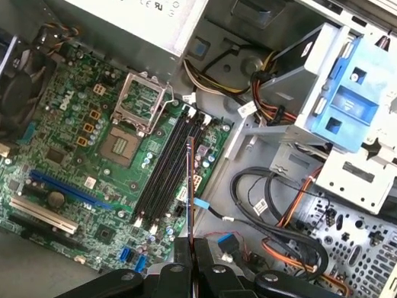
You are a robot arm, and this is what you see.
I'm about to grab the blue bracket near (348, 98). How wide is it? 4.2 cm.
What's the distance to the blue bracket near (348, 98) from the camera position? 23.8 cm.
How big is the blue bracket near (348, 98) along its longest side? 8.1 cm.
